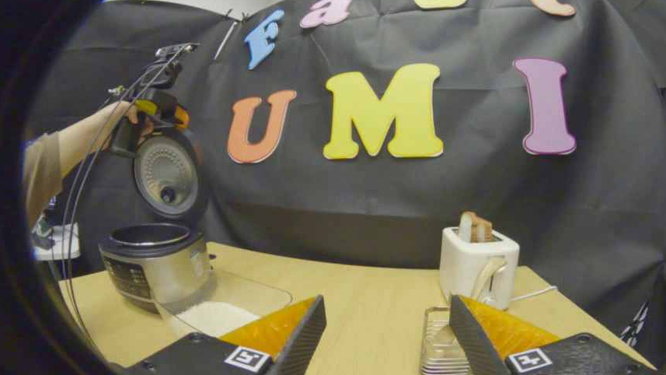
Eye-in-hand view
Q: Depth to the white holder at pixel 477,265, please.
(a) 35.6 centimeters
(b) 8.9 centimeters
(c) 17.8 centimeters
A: (a) 35.6 centimeters
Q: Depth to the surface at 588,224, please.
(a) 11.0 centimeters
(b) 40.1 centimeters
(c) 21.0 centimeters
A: (b) 40.1 centimeters
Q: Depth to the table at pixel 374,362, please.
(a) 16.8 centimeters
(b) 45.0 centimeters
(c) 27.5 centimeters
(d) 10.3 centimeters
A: (c) 27.5 centimeters
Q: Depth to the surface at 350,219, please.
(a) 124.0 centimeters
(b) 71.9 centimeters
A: (b) 71.9 centimeters
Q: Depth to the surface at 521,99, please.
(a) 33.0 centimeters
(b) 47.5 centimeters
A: (b) 47.5 centimeters
